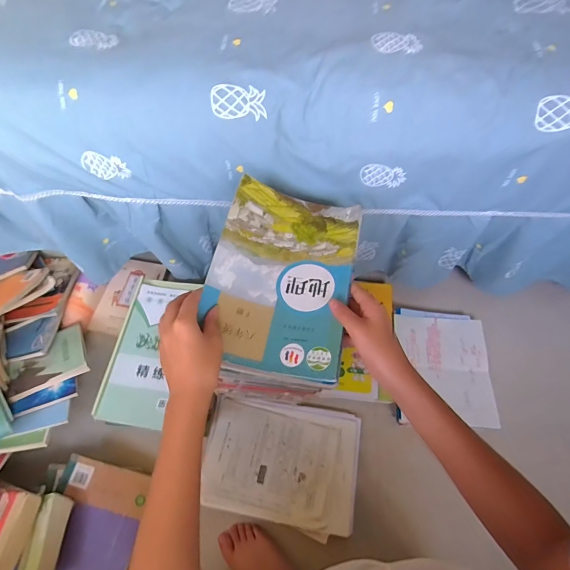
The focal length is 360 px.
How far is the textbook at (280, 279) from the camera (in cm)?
46.7
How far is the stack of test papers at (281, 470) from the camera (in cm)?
73.5
